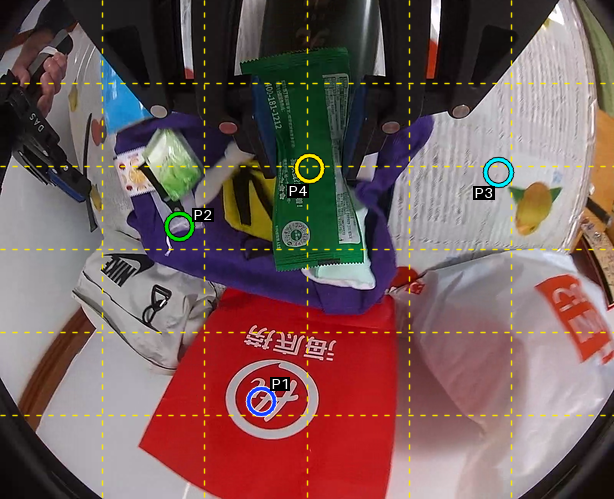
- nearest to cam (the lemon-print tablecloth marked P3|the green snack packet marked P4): green snack packet
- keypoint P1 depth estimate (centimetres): 16.7
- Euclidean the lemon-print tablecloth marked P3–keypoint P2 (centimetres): 38.8
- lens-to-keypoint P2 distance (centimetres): 29.1
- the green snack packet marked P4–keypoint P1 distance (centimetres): 19.6
